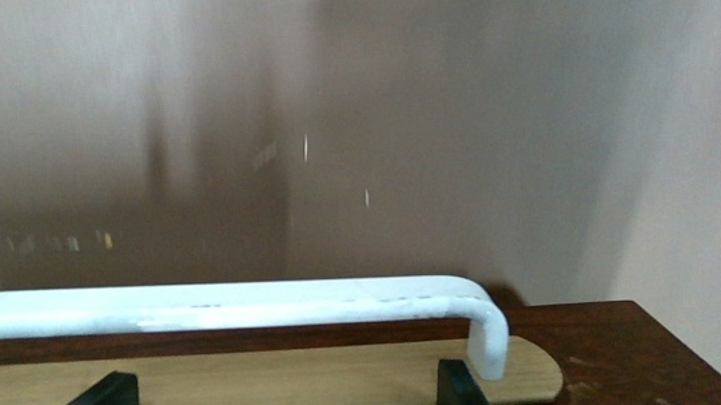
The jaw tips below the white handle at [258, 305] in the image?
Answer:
Yes.
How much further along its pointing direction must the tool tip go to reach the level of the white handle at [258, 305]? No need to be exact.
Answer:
1 centimeter ahead.
